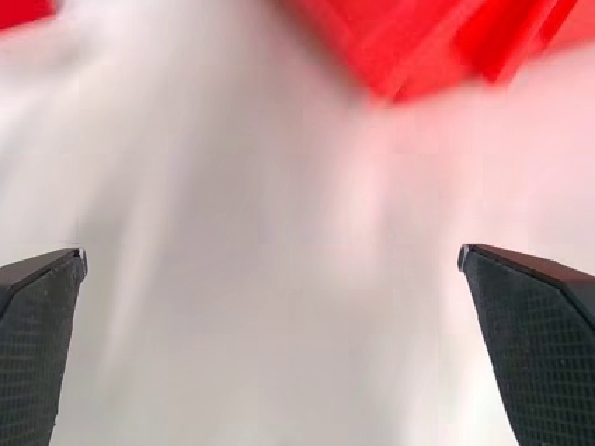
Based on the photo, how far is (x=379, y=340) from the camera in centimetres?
14.9

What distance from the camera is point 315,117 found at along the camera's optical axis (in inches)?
7.46

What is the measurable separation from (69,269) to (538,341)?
7.4 cm

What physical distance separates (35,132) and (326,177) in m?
0.094

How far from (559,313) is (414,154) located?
116 millimetres

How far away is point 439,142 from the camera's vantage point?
0.628ft

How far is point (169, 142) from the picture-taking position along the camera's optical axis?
17.6 centimetres

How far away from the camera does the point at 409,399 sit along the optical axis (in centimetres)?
14.1

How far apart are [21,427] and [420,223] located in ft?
0.423

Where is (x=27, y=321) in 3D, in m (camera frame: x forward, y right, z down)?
(0.073, -0.037, 0.014)

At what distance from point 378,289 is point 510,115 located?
8.9 cm

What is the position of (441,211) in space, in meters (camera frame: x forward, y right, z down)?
(0.176, 0.044, -0.004)

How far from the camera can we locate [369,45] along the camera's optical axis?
16.1 cm

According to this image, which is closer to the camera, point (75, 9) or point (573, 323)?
point (573, 323)

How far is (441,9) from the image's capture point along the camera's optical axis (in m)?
0.145

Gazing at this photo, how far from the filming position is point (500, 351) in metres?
0.093

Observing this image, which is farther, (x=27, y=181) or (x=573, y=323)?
(x=27, y=181)

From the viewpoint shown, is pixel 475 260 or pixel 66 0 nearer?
pixel 475 260

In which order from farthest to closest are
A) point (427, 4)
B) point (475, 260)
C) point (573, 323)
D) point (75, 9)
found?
point (75, 9) → point (427, 4) → point (475, 260) → point (573, 323)

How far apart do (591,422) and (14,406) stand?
7.2cm

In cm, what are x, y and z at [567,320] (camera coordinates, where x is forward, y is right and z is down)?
(7.5, 3.5, 1.3)

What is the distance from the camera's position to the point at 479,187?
0.602ft

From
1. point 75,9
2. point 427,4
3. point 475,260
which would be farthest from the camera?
point 75,9
